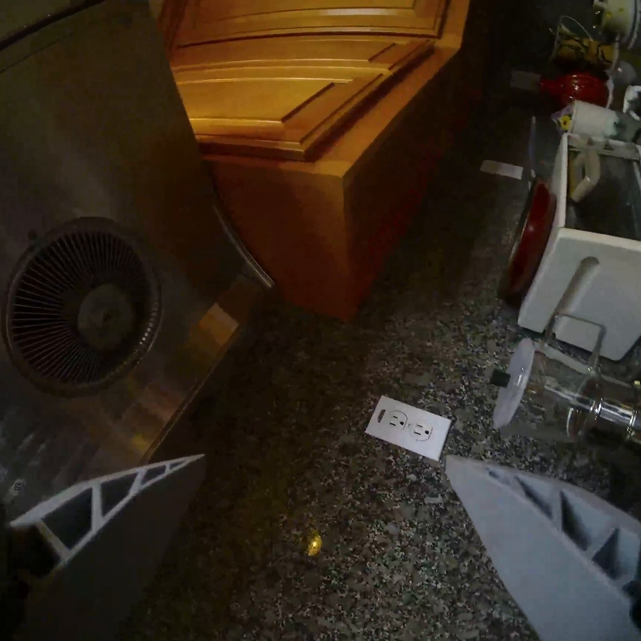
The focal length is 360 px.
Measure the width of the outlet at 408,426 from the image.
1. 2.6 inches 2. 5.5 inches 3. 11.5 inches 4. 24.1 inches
1
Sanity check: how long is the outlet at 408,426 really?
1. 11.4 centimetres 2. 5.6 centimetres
1
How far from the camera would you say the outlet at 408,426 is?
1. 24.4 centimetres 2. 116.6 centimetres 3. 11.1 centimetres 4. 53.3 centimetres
4
